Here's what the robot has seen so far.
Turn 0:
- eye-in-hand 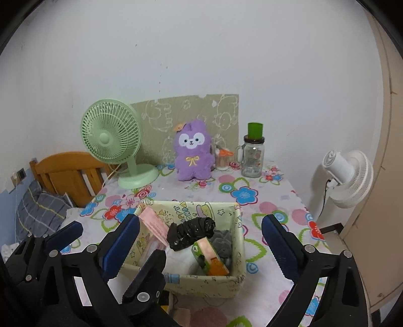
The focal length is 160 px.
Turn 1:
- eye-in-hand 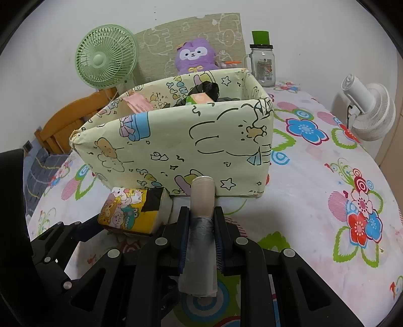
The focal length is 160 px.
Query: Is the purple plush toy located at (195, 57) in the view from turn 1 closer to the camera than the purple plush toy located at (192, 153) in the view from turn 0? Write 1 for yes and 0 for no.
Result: 1
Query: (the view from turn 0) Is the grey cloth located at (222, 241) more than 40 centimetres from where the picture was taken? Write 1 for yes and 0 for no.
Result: 0
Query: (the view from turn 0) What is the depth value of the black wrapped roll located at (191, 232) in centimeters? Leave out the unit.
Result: 26.2
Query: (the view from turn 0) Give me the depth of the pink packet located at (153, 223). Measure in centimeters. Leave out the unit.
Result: 28.0
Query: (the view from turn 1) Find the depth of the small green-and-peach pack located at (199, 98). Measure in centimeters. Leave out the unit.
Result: 14.5
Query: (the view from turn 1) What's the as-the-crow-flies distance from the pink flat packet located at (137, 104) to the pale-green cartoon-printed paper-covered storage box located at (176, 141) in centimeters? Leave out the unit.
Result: 15.4
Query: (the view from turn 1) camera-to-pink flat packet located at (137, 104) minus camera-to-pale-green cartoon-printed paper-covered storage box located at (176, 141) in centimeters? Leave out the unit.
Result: 10.3
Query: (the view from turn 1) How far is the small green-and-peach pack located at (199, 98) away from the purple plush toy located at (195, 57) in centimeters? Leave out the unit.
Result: 36.6
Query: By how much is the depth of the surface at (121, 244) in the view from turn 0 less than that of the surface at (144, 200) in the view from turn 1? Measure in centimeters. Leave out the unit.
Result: 6.2
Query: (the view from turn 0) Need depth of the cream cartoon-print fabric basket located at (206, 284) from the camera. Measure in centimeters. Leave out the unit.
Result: 15.4
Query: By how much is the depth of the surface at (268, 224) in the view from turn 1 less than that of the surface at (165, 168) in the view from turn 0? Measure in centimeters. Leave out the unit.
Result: 51.3
